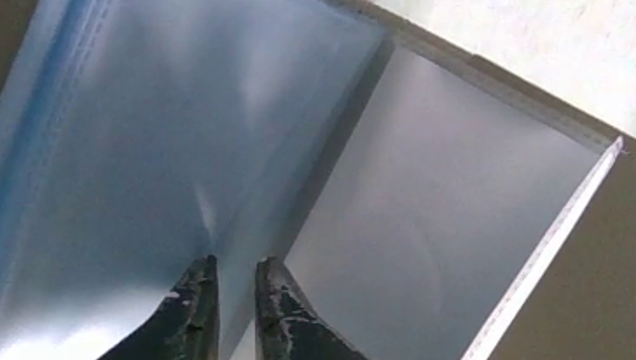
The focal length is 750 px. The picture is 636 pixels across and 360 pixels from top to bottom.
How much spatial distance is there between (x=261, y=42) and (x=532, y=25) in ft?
0.298

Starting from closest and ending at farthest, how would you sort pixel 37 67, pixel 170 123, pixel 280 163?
1. pixel 37 67
2. pixel 170 123
3. pixel 280 163

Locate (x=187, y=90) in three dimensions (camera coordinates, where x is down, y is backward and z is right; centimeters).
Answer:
(-1.4, -11.9, -2.1)

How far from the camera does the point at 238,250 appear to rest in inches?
5.82

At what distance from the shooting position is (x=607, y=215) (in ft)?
0.440

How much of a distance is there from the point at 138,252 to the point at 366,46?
5.6 cm

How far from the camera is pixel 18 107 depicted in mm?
101

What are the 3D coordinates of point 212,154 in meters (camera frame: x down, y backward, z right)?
(-0.004, -0.131, -0.019)

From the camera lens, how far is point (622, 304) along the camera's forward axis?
0.134 meters

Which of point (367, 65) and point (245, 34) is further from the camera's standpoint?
point (367, 65)

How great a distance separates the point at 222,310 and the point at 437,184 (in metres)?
0.050

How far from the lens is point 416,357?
0.142 metres

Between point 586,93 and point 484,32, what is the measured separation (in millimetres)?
63

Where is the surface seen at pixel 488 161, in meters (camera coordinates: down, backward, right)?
(-0.003, -0.136, 0.030)

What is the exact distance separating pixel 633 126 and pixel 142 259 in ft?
0.621

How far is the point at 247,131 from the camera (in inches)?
5.26

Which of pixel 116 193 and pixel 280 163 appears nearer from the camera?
pixel 116 193

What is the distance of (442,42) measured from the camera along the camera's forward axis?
0.143 meters

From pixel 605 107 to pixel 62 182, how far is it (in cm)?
18.2

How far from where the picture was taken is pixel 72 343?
0.432ft

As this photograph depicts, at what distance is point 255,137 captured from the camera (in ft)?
0.445

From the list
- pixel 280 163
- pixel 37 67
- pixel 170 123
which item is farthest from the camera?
pixel 280 163
